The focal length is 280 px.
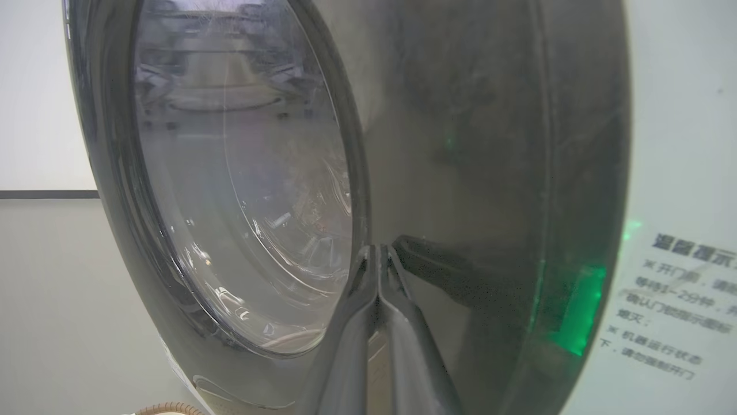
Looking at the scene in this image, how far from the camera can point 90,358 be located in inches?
21.72

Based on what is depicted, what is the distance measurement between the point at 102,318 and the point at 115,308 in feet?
0.122

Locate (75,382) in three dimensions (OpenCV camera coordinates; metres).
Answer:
(-0.555, 0.336, 0.500)

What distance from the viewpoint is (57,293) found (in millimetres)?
721

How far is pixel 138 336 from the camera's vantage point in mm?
618

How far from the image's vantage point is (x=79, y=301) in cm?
70.4

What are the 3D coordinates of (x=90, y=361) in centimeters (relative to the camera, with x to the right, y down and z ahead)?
(-56.9, 31.9, 54.7)

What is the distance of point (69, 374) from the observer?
51.1 centimetres

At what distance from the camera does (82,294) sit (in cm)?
72.8

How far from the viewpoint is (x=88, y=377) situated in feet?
1.679

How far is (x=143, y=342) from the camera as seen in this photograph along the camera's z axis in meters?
0.605

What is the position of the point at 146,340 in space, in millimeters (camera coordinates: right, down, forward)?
(-491, 300, 609)

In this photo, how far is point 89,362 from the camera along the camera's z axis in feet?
1.786
